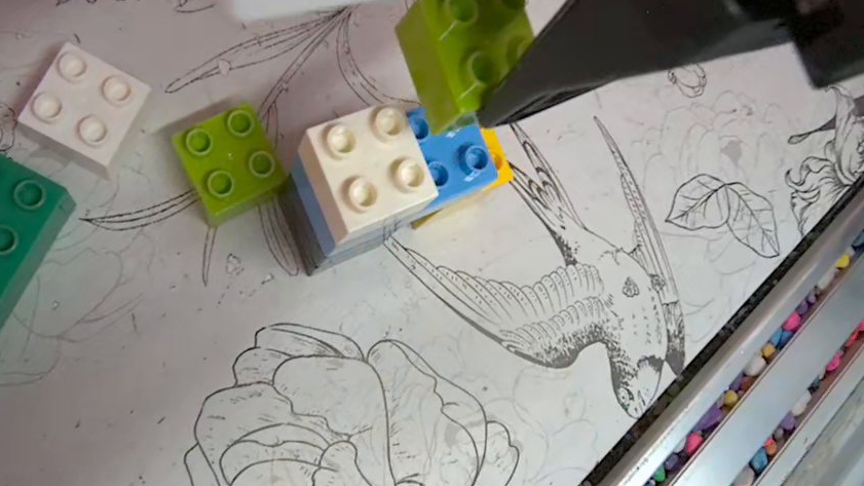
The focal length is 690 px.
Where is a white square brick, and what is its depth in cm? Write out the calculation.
Pixel: (86, 102)
Edges: (60, 147), (107, 63)
Apparent size = √((107 - 60)² + (147 - 63)²) = 96 px
Real size ≈ 3.2 cm
Depth = focal length × real size / apparent size = 690 × 3.2 / 96 = 23.0 cm
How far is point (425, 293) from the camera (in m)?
0.286
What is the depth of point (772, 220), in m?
0.350
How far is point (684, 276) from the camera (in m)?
0.328
